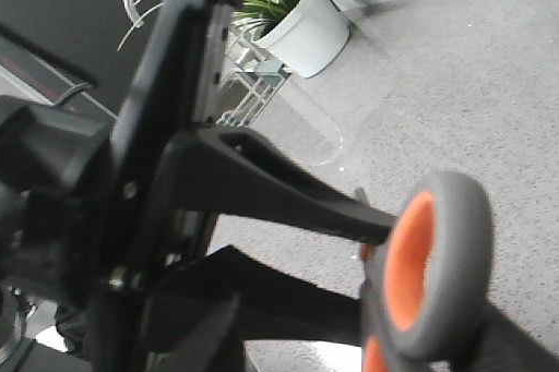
side offset from the gripper to the scissors (mm; count right as positive) ... 16
Vertical direction from the gripper's centerline to the scissors in wrist view ... up
the scissors distance from viewpoint (mm) ... 89
